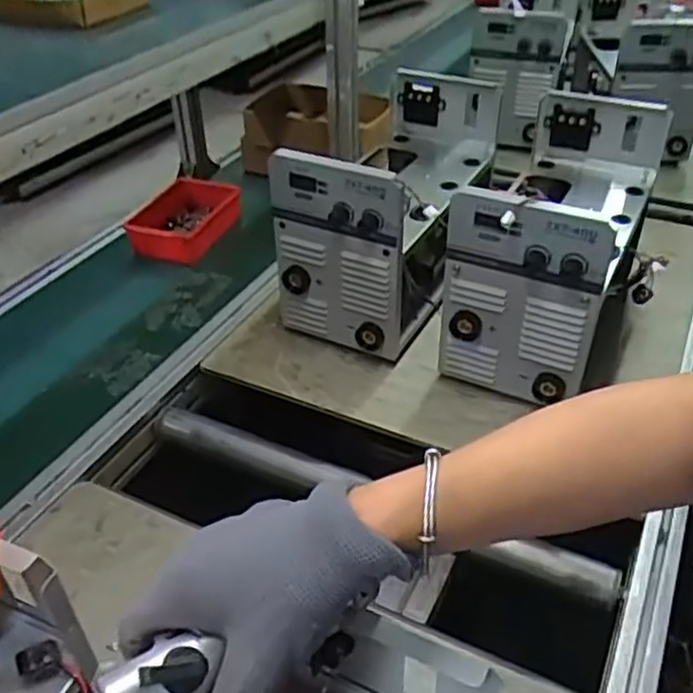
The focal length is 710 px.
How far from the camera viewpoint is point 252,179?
1.49m

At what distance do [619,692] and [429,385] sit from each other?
43.4 cm

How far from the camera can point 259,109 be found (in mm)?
1386

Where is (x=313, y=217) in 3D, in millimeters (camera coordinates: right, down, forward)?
(-42, -164, 906)

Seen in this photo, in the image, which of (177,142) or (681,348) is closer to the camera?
(681,348)

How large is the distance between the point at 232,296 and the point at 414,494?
34.07 inches

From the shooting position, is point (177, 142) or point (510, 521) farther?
point (177, 142)

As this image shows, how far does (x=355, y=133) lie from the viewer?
1316mm

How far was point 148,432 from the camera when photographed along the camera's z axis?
3.129ft

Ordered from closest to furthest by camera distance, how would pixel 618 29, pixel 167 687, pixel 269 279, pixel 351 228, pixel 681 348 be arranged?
1. pixel 167 687
2. pixel 351 228
3. pixel 681 348
4. pixel 269 279
5. pixel 618 29

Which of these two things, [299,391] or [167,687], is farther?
[299,391]

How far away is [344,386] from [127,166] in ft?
2.62

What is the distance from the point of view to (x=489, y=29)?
1.59m

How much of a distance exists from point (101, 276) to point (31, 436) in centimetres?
41.5

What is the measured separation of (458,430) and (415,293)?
25.3 centimetres

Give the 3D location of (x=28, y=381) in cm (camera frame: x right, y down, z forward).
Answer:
(-44.5, 4.8, 99.5)

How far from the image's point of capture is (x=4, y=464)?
2.797ft

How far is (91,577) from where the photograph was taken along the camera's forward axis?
725mm

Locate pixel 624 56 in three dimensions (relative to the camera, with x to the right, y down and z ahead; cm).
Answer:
(54.6, -57.0, 139.8)

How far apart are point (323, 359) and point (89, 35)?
519mm

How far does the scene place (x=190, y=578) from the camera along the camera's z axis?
0.33 metres

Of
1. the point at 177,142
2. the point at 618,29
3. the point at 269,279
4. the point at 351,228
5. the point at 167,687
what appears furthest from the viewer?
the point at 618,29

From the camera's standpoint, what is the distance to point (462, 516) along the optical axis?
13.20 inches
